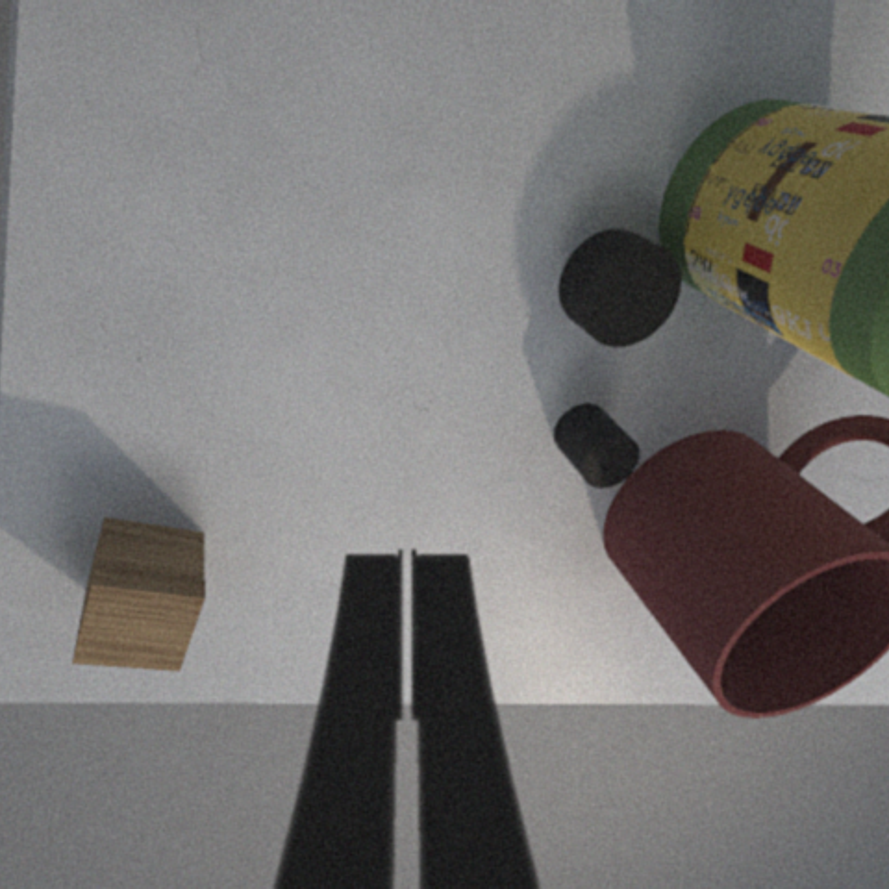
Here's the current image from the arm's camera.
the block at [141, 597] offset from the gripper tips along pointing direction: 9.0 centimeters
TCP correction for the block at [141, 597]: left by 8.2 centimeters, then down by 8.3 centimeters
required lateral move for the bottle at [847, 239]: right
Image up/down needed from the tool axis for the bottle at [847, 239]: up
the cap at [595, 445] along-axis offset from the gripper tips: 13.8 centimeters
